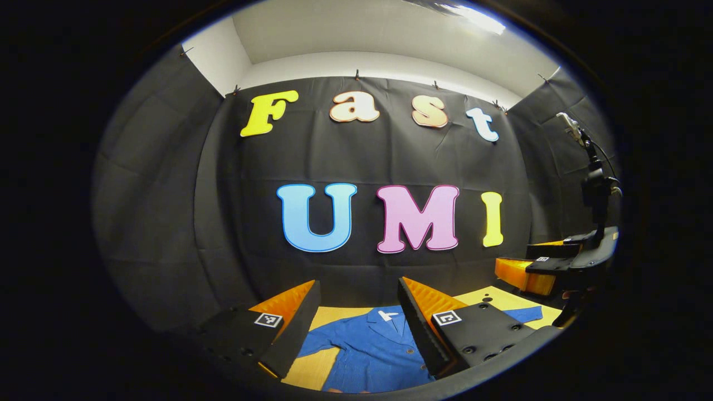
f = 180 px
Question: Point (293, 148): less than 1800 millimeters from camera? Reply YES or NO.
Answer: YES

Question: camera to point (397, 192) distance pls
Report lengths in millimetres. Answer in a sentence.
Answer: From the viewpoint of this photo, point (397, 192) is 729 millimeters away.

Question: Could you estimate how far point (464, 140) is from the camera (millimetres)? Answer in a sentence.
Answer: The camera's distance to point (464, 140) comes out to 747 millimeters.

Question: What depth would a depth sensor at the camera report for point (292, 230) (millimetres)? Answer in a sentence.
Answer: Measured from the camera, point (292, 230) is 712 millimeters away.

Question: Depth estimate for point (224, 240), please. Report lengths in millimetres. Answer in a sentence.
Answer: The distance from the camera to point (224, 240) is 680 millimeters.

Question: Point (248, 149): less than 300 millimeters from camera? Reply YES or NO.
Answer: NO

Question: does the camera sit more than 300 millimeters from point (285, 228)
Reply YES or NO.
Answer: YES

